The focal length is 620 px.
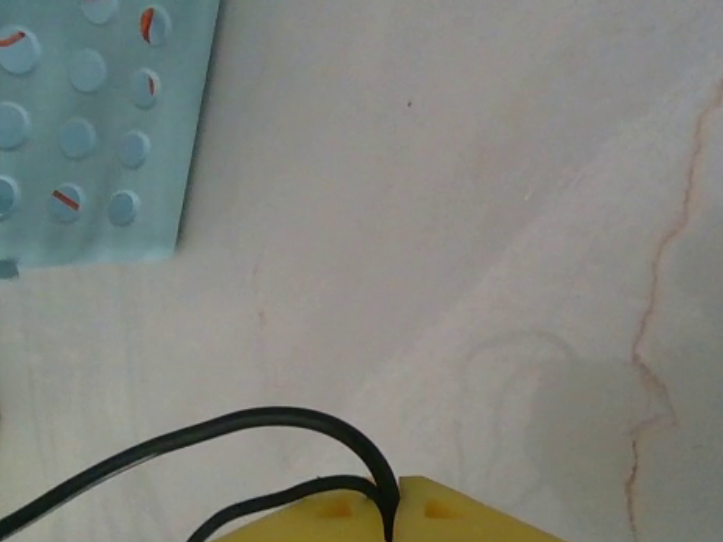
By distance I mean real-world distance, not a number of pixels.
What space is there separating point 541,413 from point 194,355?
0.321ft

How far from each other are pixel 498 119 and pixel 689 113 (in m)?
0.04

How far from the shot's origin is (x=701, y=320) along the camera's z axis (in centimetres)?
10.6

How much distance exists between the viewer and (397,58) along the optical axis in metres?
0.14

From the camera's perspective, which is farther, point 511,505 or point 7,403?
point 7,403

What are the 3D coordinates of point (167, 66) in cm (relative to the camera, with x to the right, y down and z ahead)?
(-4.7, -5.0, 15.3)

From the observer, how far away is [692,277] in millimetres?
107

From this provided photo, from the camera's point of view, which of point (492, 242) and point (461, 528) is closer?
point (461, 528)

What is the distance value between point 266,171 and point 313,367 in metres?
0.05

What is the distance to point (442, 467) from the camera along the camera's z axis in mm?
133

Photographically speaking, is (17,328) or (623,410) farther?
(17,328)

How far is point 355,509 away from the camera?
80 millimetres

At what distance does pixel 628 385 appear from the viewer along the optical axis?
0.369 feet

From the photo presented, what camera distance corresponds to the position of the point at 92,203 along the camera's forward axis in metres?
0.15

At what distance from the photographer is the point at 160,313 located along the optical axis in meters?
0.18

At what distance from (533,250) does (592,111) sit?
29 millimetres

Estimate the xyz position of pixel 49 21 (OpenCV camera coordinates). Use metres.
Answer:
(-0.062, -0.049, 0.124)

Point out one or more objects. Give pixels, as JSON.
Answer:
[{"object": "black cable", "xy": [264, 422]}]
